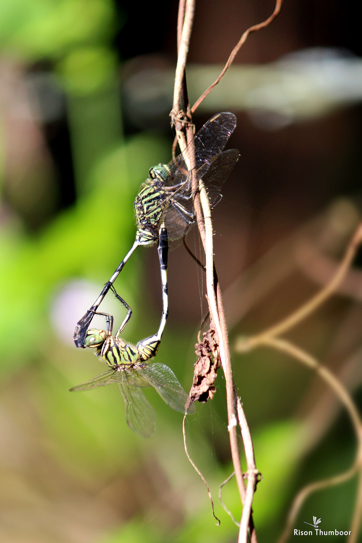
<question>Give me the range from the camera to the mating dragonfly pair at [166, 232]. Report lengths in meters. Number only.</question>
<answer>0.112</answer>
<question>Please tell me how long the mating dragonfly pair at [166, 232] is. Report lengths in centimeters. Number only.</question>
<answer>8.4</answer>
